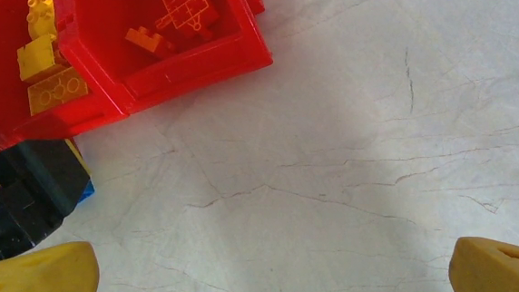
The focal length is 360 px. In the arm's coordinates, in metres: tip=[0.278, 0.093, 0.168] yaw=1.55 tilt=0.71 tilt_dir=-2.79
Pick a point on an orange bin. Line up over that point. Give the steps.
Orange bin: at (199, 65)
Spot straight below the gripper: (342, 220)
Offset right in the picture ~ -0.085 m
Offset up in the picture ~ 0.104 m
Picture right, in the arm's axes = (cos(yaw), sin(yaw)) = (cos(1.55), sin(1.55)) = (0.021, 1.000)
Picture up, in the arm's axes = (-sin(yaw), cos(yaw)) = (-1.000, 0.021)
Move = offset right * picture right + offset up * picture up = -0.085 * (0.021, 1.000) + 0.104 * (-1.000, 0.021) = (-0.106, -0.083) m
New position = tip + move = (0.278, 0.093) + (-0.106, -0.083) = (0.172, 0.010) m
Length of the move = sqrt((-0.106)**2 + (-0.083)**2) = 0.135 m
Lined up before the move (within 0.02 m)? 0.135 >= 0.02, so no
